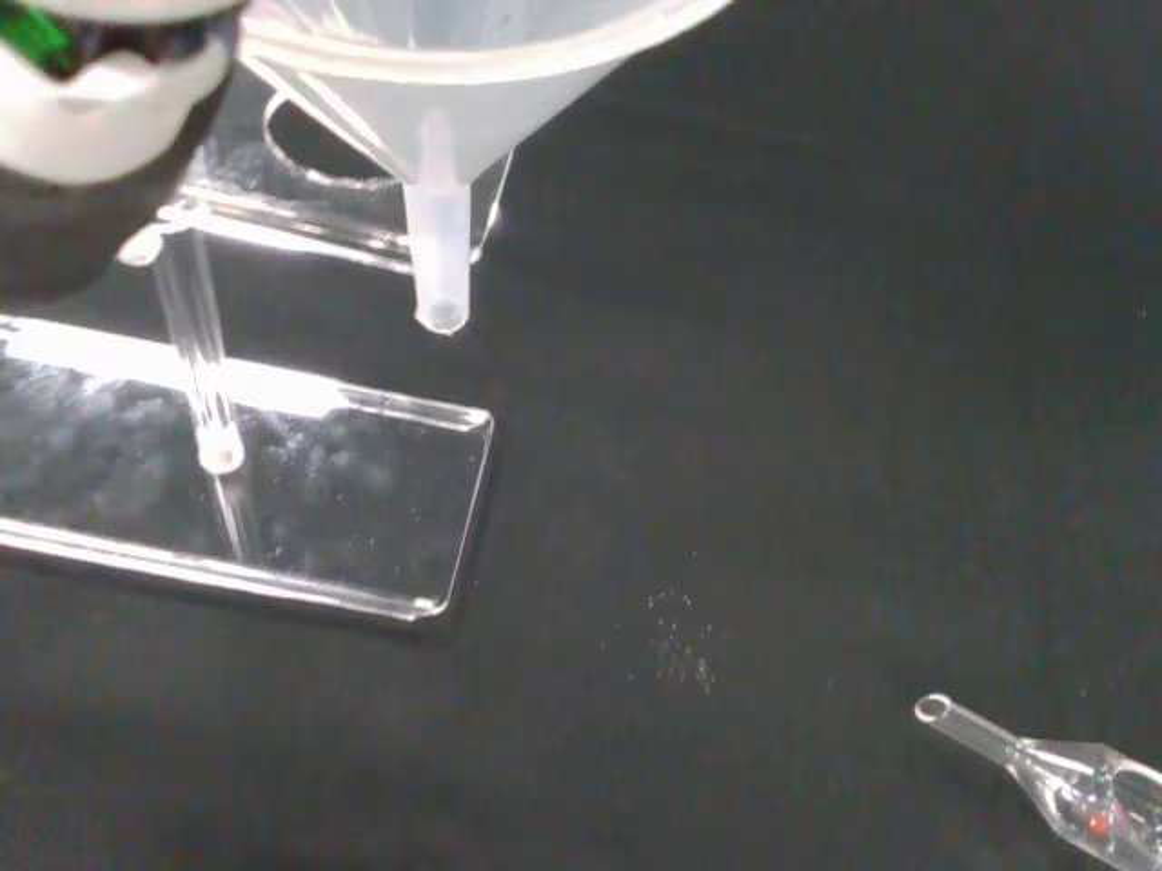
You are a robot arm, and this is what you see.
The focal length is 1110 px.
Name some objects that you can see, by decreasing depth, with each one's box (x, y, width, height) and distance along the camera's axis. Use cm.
clear acrylic stand: [0, 227, 494, 394], 43.8 cm
clear glass pipette: [915, 695, 247, 176], 39.9 cm
clear acrylic stand: [160, 67, 352, 207], 28.1 cm

